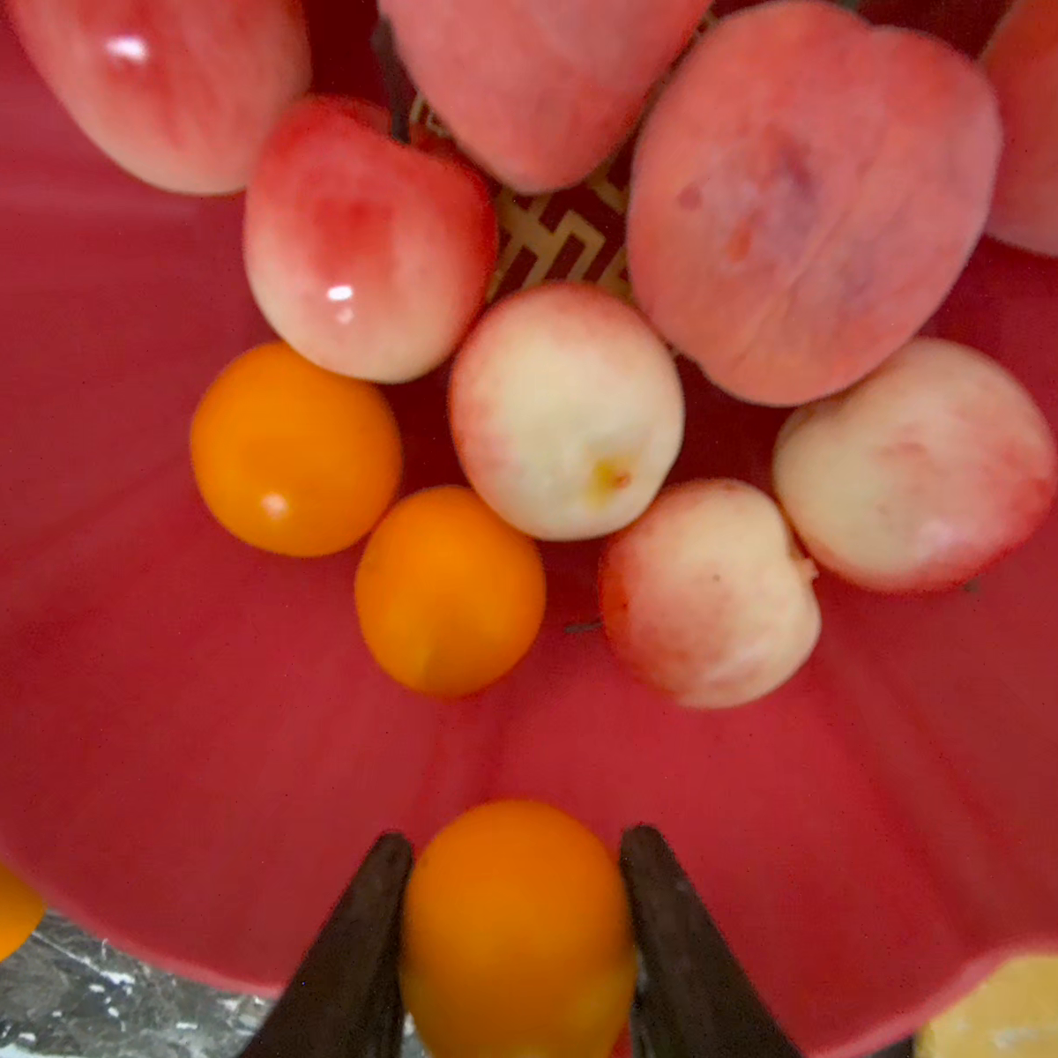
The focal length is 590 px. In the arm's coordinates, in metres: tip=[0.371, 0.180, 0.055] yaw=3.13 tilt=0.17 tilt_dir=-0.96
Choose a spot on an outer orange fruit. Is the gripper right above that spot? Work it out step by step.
Outer orange fruit: at (517, 916)
Going straight down, the gripper lands at: (528, 800)
Error right in the picture ≈ 0.001 m
Error up in the picture ≈ 0.012 m, ignoring height (the point only appears below the landing spot because of the viewpoint)
Picture right, in the arm's axes = (cos(yaw), sin(yaw)) = (cos(3.13), sin(3.13)) = (-1.000, 0.012)
Picture up, in the arm's axes = (-sin(yaw), cos(yaw)) = (-0.012, -1.000)
Move = error right × picture right + error up × picture up = 0.001 × (-1.000, 0.012) + 0.012 × (-0.012, -1.000) = (-0.001, -0.012) m
New position = tip + move = (0.371, 0.180) + (-0.001, -0.012) = (0.370, 0.168) m
Distance to move = √((-0.001)² + (-0.012)²) = 0.012 m
Lined up (within 0.02 m)? 0.012 < 0.02, so yes
